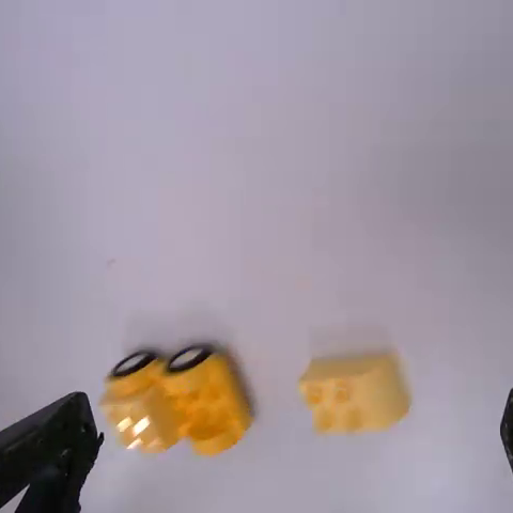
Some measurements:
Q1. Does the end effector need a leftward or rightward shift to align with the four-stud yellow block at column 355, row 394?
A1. right

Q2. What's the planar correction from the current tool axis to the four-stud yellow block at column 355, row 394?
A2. 2.7cm to the right, 7.1cm down

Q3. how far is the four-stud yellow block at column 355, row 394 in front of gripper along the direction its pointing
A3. approximately 8.2cm

